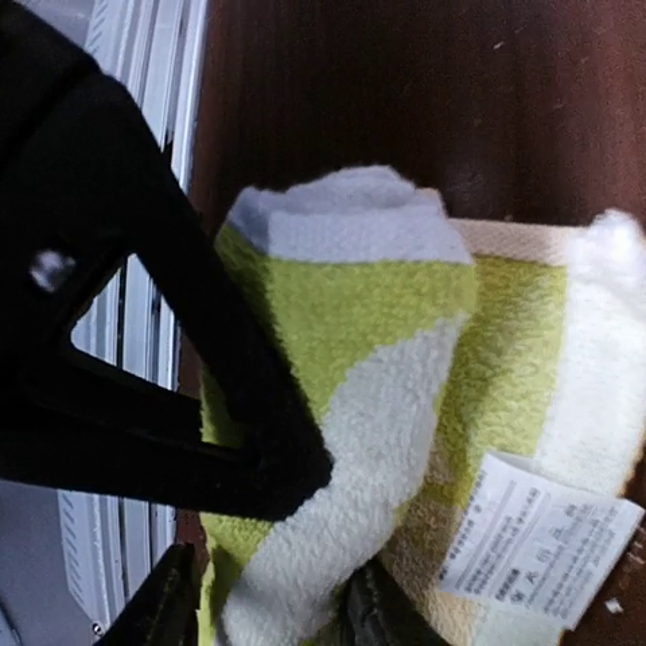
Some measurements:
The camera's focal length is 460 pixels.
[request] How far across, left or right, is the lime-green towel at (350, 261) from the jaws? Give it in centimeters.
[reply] Right by 1.3 cm
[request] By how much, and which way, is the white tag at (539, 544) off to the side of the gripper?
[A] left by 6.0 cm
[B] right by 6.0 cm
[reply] B
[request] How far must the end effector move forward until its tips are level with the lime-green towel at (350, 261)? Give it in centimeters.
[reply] 1.0 cm
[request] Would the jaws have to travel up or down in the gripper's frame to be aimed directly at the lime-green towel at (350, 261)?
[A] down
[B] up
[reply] B
